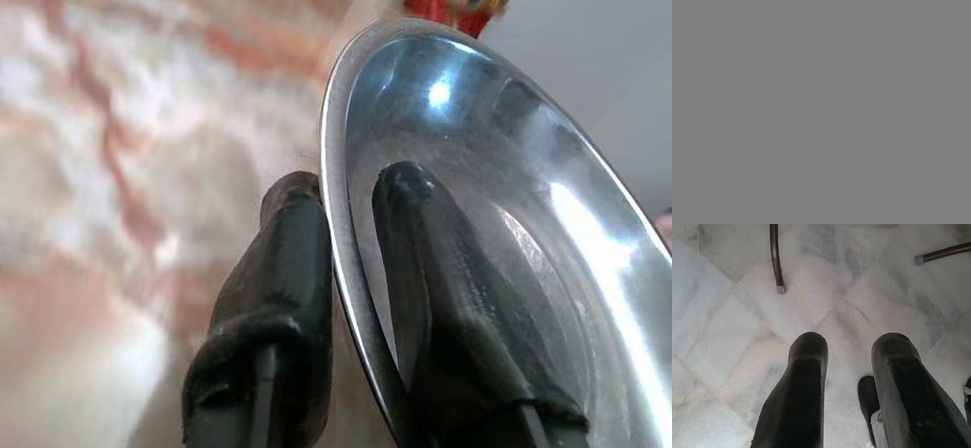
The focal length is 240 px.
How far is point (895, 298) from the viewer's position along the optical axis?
631 millimetres

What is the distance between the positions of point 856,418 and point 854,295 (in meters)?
0.336

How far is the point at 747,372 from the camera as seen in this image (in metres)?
0.660

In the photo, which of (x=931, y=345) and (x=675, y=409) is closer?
(x=931, y=345)

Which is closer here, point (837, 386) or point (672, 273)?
point (837, 386)

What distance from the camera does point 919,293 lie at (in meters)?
0.624

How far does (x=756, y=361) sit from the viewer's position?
660mm

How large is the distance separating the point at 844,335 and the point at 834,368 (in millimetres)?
94

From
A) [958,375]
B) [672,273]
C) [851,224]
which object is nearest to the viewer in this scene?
[958,375]

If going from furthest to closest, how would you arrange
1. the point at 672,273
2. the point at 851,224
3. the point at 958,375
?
1. the point at 672,273
2. the point at 851,224
3. the point at 958,375

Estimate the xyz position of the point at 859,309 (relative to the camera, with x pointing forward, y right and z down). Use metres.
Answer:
(0.641, 0.104, -0.071)

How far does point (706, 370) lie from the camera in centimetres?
67.7

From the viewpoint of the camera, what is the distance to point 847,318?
0.643 meters

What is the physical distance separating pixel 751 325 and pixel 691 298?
0.672 ft

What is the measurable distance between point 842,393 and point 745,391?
268mm

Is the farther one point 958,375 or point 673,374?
point 673,374

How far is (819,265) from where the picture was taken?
2.169ft

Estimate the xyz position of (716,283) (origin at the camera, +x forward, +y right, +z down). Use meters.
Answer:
(0.695, -0.307, -0.153)

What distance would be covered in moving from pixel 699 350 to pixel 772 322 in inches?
9.03

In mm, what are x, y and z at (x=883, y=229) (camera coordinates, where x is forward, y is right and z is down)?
(646, 176, -302)

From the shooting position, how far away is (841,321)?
64.5 cm

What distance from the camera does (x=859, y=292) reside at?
64.4cm

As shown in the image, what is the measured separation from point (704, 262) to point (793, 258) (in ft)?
0.880
